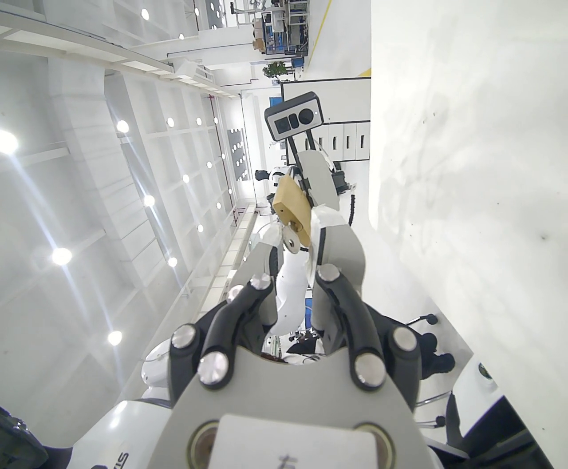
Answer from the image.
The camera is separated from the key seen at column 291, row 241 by 0.5 feet.
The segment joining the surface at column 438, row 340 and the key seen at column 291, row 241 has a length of 5.0 feet.
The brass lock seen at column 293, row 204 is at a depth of 0.5 feet.
